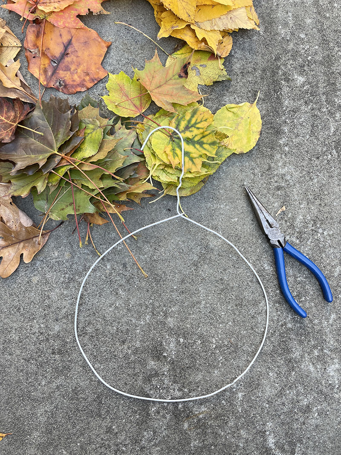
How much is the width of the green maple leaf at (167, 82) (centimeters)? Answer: 8.5 centimetres.
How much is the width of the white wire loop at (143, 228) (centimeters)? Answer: 27.4 centimetres.
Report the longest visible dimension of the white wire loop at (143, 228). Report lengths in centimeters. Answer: 40.6 centimetres.
